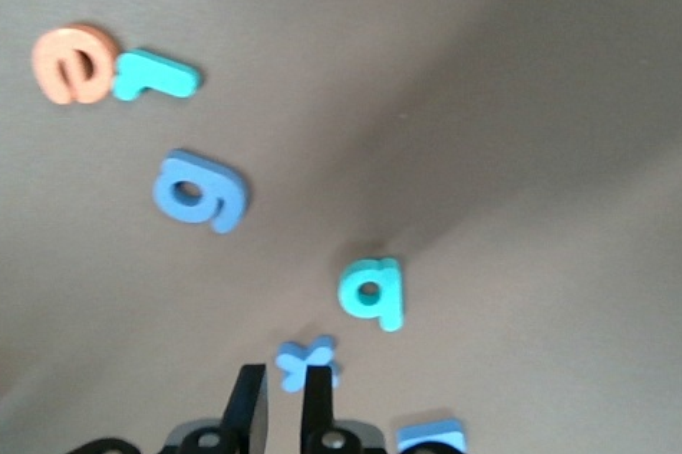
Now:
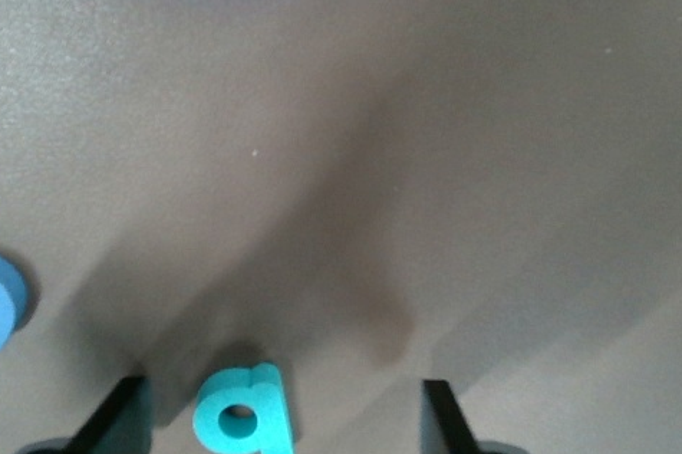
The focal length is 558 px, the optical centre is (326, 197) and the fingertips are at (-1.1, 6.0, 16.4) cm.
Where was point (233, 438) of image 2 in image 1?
[363, 305]
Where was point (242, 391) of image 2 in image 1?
[374, 273]
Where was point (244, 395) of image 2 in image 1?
[375, 276]
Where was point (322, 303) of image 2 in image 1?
[432, 218]
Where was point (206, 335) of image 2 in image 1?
[353, 233]
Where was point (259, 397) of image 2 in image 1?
[384, 278]
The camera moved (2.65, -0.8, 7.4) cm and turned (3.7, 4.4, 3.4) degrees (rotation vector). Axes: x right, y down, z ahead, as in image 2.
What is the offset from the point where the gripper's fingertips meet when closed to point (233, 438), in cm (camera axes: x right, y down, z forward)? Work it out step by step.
Match in image 1: (363, 305)
Lens distortion: small
Corrected for the turn = (363, 305) rotated by (-3.7, -4.4, -3.4) degrees = (328, 341)
Parallax in y = 341 − 438 = -97 px
Pixels from centre = 341 − 197 = 144 px
Depth = (focal length × move down − pixels from centre × move ahead) / parallax = (558 × (-0.8) − 144 × 7.4) / (-97) = (-446.4 − 1065.6) / (-97) = -1512 / (-97) = 15.6 cm
Right of the camera = (x − centre x) × depth / focal length = (233 − 326) × 15.6 / 558 = -2.6 cm
Down from the camera = (y − centre y) × depth / focal length = (438 − 197) × 15.6 / 558 = 6.7 cm
From the fingertips = (right, down, depth) − fingertips = (-2.6, 6.7, 15.6) − (-1.1, 6.0, 16.4) = (-1.5, 0.7, -0.8) cm
Between the fingers? yes
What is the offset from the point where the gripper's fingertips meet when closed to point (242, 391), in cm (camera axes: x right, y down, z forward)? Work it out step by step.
Match in image 1: (374, 273)
Lens distortion: small
Corrected for the turn = (374, 273) rotated by (-3.7, -4.4, -3.4) degrees = (337, 308)
Parallax in x = 337 − 242 = 95 px
Pixels from centre = 337 − 326 = 11 px
Depth = (focal length × move right − pixels from centre × move ahead) / parallax = (558 × 2.65 − 11 × 7.4) / 95 = (1478.7 − 81.4) / 95 = 1397.3 / 95 = 14.7 cm
Right of the camera = (x − centre x) × depth / focal length = (242 − 326) × 14.7 / 558 = -2.2 cm
Down from the camera = (y − centre y) × depth / focal length = (391 − 197) × 14.7 / 558 = 5.1 cm
From the fingertips = (right, down, depth) − fingertips = (-2.2, 5.1, 14.7) − (-1.1, 6.0, 16.4) = (-1.1, -0.9, -1.7) cm
Between the fingers? maybe
